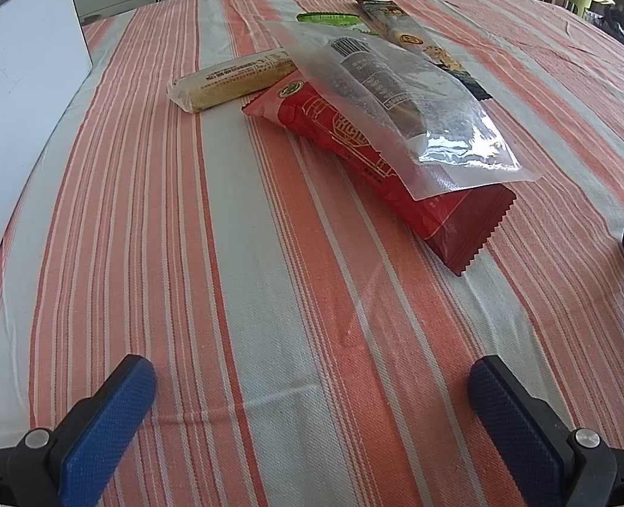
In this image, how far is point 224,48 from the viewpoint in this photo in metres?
0.260

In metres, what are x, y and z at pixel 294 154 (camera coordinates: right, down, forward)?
(-0.008, -0.048, 0.177)

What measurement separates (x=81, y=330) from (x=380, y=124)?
0.140 metres

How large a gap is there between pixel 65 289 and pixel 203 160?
9.1 centimetres

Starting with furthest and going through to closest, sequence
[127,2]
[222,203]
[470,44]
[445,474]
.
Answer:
1. [127,2]
2. [470,44]
3. [222,203]
4. [445,474]

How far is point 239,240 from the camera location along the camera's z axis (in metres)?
0.146

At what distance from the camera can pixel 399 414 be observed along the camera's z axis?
0.106m

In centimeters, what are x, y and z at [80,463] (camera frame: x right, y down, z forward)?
(-5.2, 4.7, 6.0)

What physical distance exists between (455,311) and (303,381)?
0.060 m

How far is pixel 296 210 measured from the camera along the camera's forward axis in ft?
0.510

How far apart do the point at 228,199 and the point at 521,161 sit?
0.522 feet

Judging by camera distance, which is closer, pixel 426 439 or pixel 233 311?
pixel 426 439

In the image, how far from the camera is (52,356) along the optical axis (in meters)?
0.113

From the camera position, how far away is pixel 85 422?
71 millimetres

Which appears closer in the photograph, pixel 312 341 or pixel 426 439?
pixel 426 439

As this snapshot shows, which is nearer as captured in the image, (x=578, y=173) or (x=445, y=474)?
(x=445, y=474)

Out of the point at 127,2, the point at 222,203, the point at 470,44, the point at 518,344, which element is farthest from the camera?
the point at 127,2

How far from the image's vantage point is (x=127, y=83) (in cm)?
23.4

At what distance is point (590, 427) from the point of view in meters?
0.096

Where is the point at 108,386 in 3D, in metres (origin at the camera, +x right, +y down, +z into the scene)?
(-0.057, 0.037, 0.087)

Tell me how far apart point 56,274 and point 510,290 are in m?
0.193

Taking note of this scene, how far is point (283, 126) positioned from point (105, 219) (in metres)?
0.099

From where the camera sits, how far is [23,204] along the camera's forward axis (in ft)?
0.531
